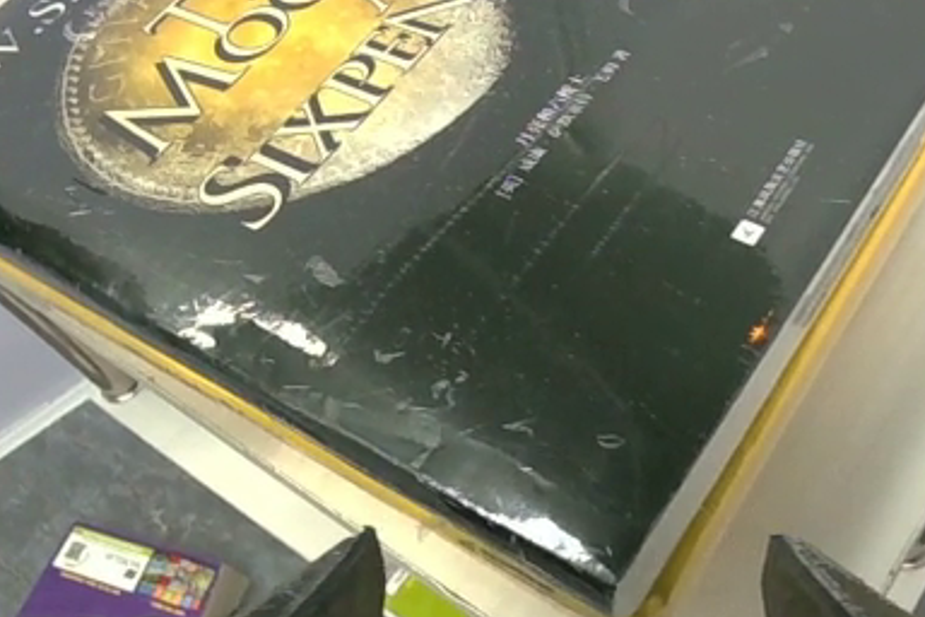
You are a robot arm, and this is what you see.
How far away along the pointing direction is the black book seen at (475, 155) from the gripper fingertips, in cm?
Around 7.6 cm
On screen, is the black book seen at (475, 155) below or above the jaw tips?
Above
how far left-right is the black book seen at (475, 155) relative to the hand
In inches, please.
Left 0.7 in
